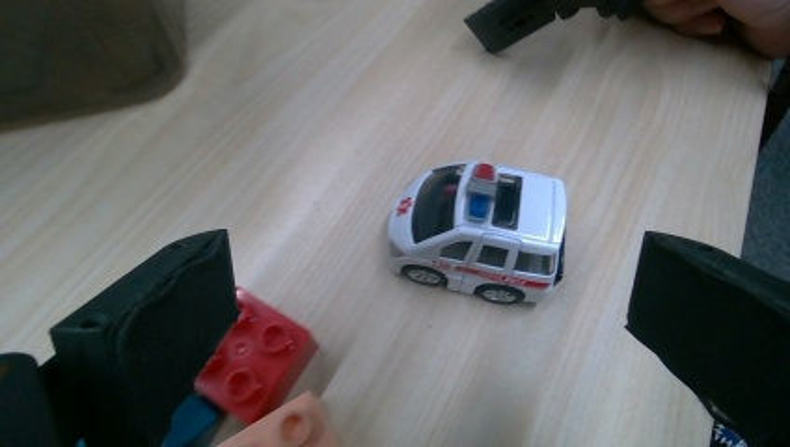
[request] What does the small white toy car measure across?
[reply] A gripper closing on the small white toy car needs an opening of about 6.0 cm.
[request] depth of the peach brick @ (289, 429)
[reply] The estimated depth of the peach brick @ (289, 429) from the camera is 11.5 cm.
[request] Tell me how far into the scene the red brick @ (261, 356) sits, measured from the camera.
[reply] The z-distance from the camera to the red brick @ (261, 356) is 12.6 cm.
